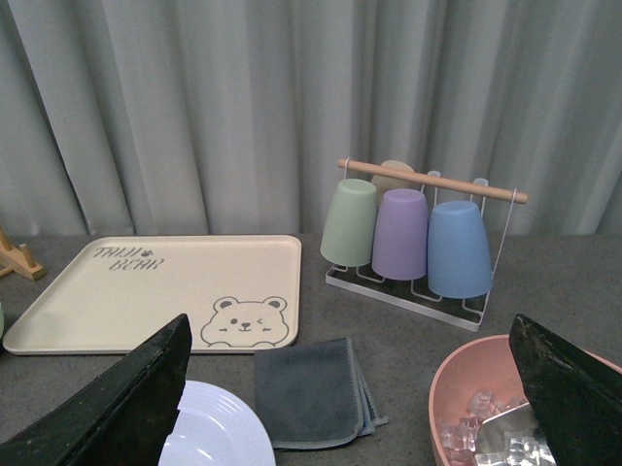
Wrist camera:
The camera's distance to the cup rack located at 434,180 comes out to 51.7 cm.
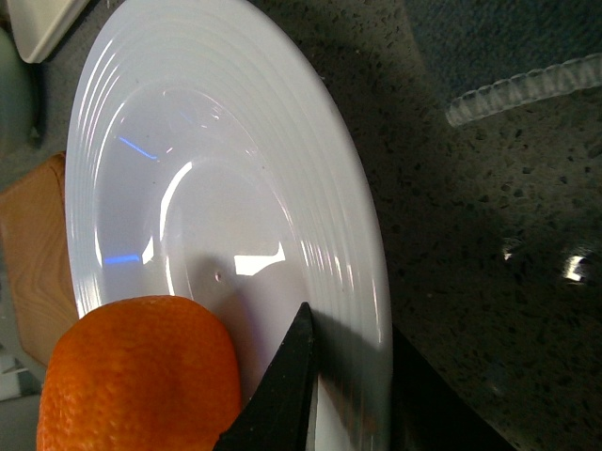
The camera's distance to the plate located at 198,160 comes out to 15.3 cm.
